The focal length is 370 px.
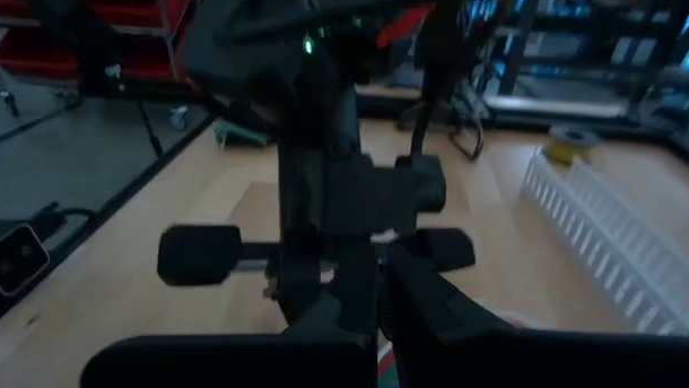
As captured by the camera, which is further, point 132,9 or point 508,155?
point 132,9

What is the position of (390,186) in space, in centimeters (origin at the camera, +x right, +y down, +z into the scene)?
(2.3, -0.4, 18.3)

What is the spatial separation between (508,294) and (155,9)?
236.5 cm

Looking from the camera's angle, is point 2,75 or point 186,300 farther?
point 2,75

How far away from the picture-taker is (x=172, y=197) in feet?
1.378

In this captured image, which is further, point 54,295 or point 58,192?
point 58,192

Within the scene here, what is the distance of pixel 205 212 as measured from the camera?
40.2 centimetres

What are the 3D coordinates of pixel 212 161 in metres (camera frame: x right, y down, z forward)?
(-0.179, -0.045, 0.499)

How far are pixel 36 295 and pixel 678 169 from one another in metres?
0.815

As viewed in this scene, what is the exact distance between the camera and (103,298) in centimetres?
29.5

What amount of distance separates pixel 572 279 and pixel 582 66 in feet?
11.503

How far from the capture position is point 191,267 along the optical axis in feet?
0.608

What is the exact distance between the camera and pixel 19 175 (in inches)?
73.75

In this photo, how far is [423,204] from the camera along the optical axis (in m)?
0.192

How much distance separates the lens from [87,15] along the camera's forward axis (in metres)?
0.630

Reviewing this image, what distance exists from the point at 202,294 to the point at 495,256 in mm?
278

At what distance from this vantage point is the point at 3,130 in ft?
7.321

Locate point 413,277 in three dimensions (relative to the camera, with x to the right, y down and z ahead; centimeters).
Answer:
(1.5, 1.8, 8.1)

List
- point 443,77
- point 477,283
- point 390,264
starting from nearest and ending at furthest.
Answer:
point 390,264
point 477,283
point 443,77

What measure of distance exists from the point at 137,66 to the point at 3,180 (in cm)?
92.3

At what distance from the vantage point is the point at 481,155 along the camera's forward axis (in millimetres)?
554

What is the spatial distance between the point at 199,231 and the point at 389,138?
1.431 ft

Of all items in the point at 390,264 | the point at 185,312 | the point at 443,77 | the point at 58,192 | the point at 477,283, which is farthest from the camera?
the point at 58,192
